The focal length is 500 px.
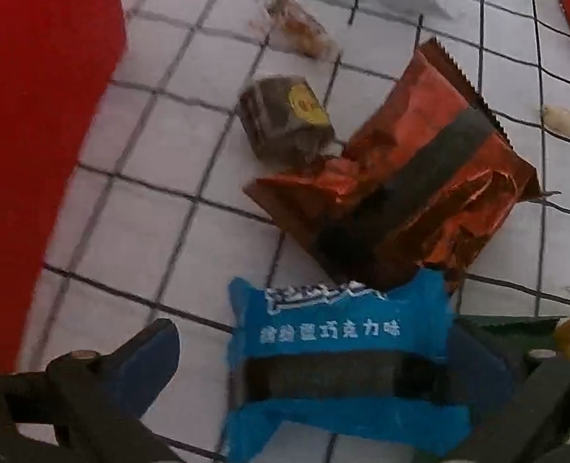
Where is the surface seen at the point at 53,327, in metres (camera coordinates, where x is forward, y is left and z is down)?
(0.175, 0.088, 0.037)

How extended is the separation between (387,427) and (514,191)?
9.6 centimetres

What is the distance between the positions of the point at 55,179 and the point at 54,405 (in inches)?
4.80

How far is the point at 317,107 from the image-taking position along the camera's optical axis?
19.9 cm

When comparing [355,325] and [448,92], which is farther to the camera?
[448,92]

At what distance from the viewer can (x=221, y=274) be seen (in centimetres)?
19.0

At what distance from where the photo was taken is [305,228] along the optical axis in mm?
180

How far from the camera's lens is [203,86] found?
225 mm

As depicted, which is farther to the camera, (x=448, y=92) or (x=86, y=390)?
(x=448, y=92)

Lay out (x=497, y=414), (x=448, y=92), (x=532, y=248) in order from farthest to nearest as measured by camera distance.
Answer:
(x=532, y=248) → (x=448, y=92) → (x=497, y=414)

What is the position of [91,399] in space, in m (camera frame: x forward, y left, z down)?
(0.080, 0.034, 0.029)

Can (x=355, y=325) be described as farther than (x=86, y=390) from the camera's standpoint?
Yes

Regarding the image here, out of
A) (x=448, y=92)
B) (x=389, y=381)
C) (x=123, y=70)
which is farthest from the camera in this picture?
(x=123, y=70)

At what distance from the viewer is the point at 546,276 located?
20.1 centimetres

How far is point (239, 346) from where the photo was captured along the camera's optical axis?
0.531 feet

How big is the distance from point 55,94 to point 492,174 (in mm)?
162

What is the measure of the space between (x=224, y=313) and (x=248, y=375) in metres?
0.039

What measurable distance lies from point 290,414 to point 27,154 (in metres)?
0.121

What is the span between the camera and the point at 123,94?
220 mm

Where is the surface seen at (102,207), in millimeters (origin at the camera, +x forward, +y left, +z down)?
(196, 75, -9)

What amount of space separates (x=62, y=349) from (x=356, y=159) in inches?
5.12

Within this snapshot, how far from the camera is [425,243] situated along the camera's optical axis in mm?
170

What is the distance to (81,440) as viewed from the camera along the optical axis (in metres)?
0.073
